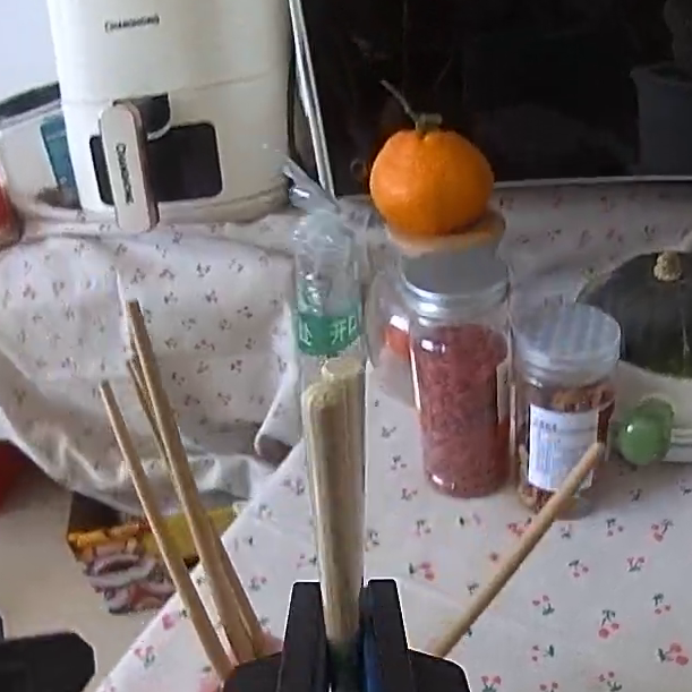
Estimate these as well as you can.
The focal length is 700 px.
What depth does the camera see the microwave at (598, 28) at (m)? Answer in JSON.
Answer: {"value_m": 0.452}
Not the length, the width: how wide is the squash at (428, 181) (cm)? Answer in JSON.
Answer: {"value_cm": 8.2}
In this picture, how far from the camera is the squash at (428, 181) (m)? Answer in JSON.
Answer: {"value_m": 0.430}
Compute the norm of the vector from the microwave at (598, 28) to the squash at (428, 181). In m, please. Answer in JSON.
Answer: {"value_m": 0.206}
